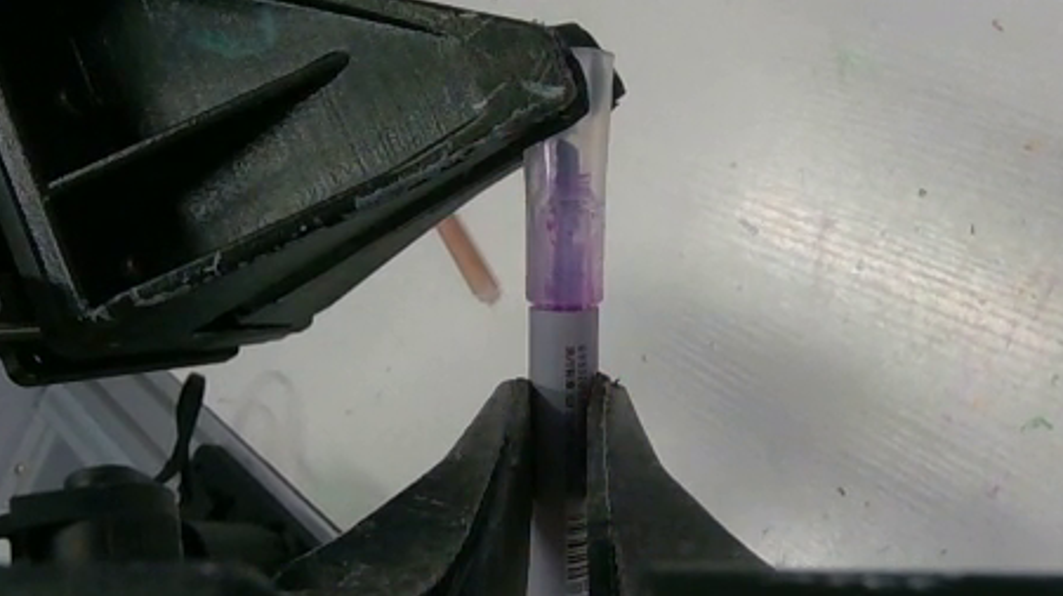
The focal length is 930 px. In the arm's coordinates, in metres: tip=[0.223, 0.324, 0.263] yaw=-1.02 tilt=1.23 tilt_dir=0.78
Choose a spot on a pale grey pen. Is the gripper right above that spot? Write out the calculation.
Pale grey pen: at (564, 347)
Going straight down, the gripper lands at: (940, 497)
Error right in the picture: about 0.007 m (measured in the arm's xy plane; from this camera angle, the point appears left of the landing spot)
Error up in the picture: about 0.006 m
Picture right, in the arm's axes = (cos(yaw), sin(yaw)) = (cos(-1.02), sin(-1.02)) = (0.523, -0.852)
Picture up, in the arm's axes = (-sin(yaw), cos(yaw)) = (0.852, 0.523)
Move = error right * picture right + error up * picture up = 0.007 * (0.523, -0.852) + 0.006 * (0.852, 0.523) = (0.009, -0.003) m
New position = tip + move = (0.223, 0.324) + (0.009, -0.003) = (0.232, 0.321) m
Distance to move = sqrt(0.009^2 + (-0.003)^2) = 0.009 m
Lined up (within 0.02 m)? 0.009 < 0.02, so yes
